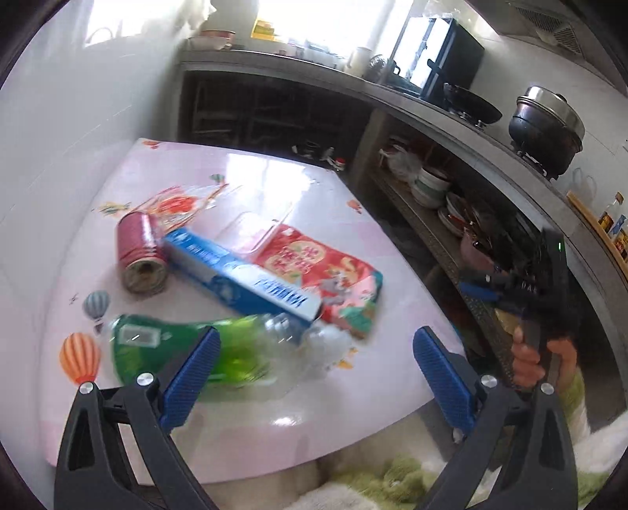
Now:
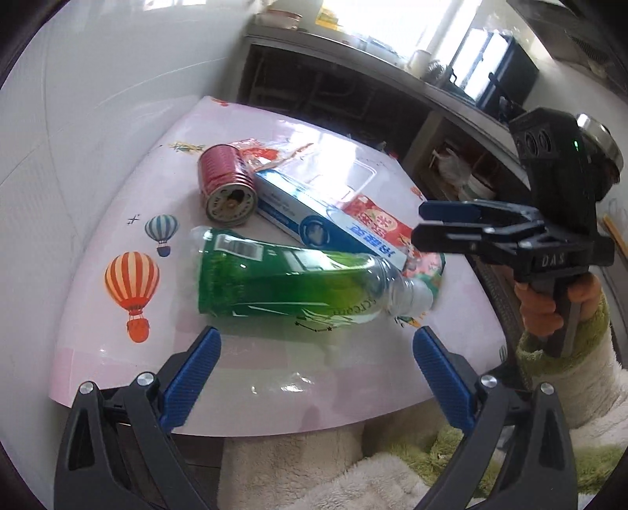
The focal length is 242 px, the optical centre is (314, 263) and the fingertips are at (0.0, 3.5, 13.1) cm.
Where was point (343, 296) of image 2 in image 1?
[238, 367]
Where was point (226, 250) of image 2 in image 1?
[129, 341]
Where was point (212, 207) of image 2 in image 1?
[129, 282]
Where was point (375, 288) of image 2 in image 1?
[270, 354]
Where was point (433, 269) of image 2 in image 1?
[364, 298]
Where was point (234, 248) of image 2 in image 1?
[136, 336]
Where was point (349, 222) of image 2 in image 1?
[255, 275]
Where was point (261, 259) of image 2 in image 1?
[157, 344]
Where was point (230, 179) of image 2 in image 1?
[136, 256]
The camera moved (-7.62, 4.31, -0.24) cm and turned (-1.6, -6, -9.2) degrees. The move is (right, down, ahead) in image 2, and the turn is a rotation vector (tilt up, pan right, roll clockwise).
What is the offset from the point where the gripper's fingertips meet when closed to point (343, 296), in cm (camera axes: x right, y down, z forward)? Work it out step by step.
In image 1: (238, 367)
Lens distortion: too large to triangulate
Estimated depth: about 18.2 cm
Right of the camera = (x - centre x) * depth / focal length = (343 - 314) * 18.2 / 242 = 2.2 cm
Down from the camera = (y - centre y) * depth / focal length = (296 - 263) * 18.2 / 242 = 2.5 cm
From the fingertips = (right, down, depth) - fingertips = (2.2, 2.5, 18.2) - (0.0, 3.5, 13.1) = (2.2, -1.0, 5.1) cm
Would the fingertips close on that exact spot? no
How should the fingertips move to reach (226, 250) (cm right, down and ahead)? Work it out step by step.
In image 1: (129, 341)
Lens distortion: too large to triangulate
Estimated depth: about 15.8 cm
Right of the camera: about -6.1 cm
Down from the camera: about -0.9 cm
From the fingertips = (right, down, depth) - fingertips = (-6.1, -0.9, 15.8) - (0.0, 3.5, 13.1) = (-6.1, -4.4, 2.7) cm
Would the fingertips close on that exact spot? no
